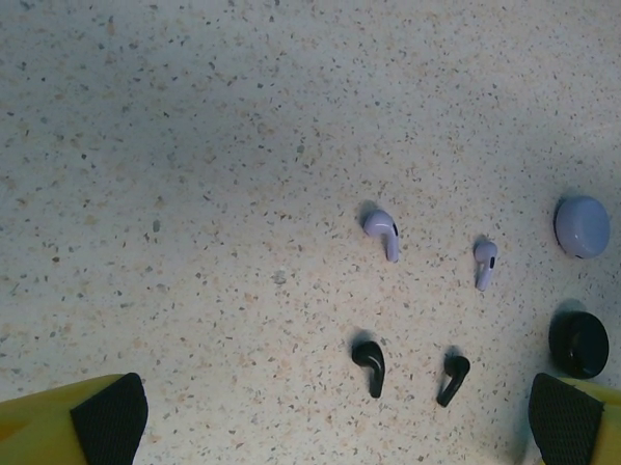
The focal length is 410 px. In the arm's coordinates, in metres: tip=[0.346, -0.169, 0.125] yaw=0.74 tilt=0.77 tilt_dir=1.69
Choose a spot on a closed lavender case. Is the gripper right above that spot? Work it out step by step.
Closed lavender case: at (582, 227)
Spot straight below the gripper: (222, 347)
Error right in the image ≈ 0.258 m
Error up in the image ≈ 0.076 m
Image right, in the arm's axes = (cos(yaw), sin(yaw)) = (cos(0.74), sin(0.74)) = (0.738, 0.674)
Image up, in the arm's axes = (-sin(yaw), cos(yaw)) = (-0.674, 0.738)
Move = error right × image right + error up × image up = 0.258 × (0.738, 0.674) + 0.076 × (-0.674, 0.738) = (0.139, 0.230) m
Target = tip + move = (0.346, -0.169) + (0.139, 0.230) = (0.485, 0.061) m
Length of the move = √(0.139² + 0.230²) = 0.269 m
Lined up (within 0.02 m)? 0.269 ≥ 0.02, so no
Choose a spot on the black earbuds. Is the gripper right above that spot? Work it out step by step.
Black earbuds: at (371, 363)
Spot straight below the gripper: (222, 347)
Error right in the image ≈ 0.078 m
Error up in the image ≈ -0.011 m
Image right, in the arm's axes = (cos(yaw), sin(yaw)) = (cos(0.74), sin(0.74)) = (0.738, 0.674)
Image up, in the arm's axes = (-sin(yaw), cos(yaw)) = (-0.674, 0.738)
Move = error right × image right + error up × image up = 0.078 × (0.738, 0.674) + (-0.011) × (-0.674, 0.738) = (0.065, 0.044) m
Target = tip + move = (0.346, -0.169) + (0.065, 0.044) = (0.411, -0.125) m
Length of the move = √(0.065² + 0.044²) = 0.078 m
Lined up (within 0.02 m)? 0.078 ≥ 0.02, so no
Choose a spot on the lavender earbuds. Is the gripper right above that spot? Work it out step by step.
Lavender earbuds: at (383, 231)
Spot straight below the gripper: (222, 347)
Error right in the image ≈ 0.086 m
Error up in the image ≈ 0.061 m
Image right, in the arm's axes = (cos(yaw), sin(yaw)) = (cos(0.74), sin(0.74)) = (0.738, 0.674)
Image up, in the arm's axes = (-sin(yaw), cos(yaw)) = (-0.674, 0.738)
Move = error right × image right + error up × image up = 0.086 × (0.738, 0.674) + 0.061 × (-0.674, 0.738) = (0.022, 0.103) m
Target = tip + move = (0.346, -0.169) + (0.022, 0.103) = (0.368, -0.066) m
Length of the move = √(0.022² + 0.103²) = 0.105 m
Lined up (within 0.02 m)? 0.105 ≥ 0.02, so no
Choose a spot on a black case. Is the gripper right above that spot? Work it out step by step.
Black case: at (578, 344)
Spot straight below the gripper: (222, 347)
Error right in the image ≈ 0.247 m
Error up in the image ≈ -0.009 m
Image right, in the arm's axes = (cos(yaw), sin(yaw)) = (cos(0.74), sin(0.74)) = (0.738, 0.674)
Image up, in the arm's axes = (-sin(yaw), cos(yaw)) = (-0.674, 0.738)
Move = error right × image right + error up × image up = 0.247 × (0.738, 0.674) + (-0.009) × (-0.674, 0.738) = (0.188, 0.160) m
Target = tip + move = (0.346, -0.169) + (0.188, 0.160) = (0.534, -0.009) m
Length of the move = √(0.188² + 0.160²) = 0.247 m
Lined up (within 0.02 m)? 0.247 ≥ 0.02, so no
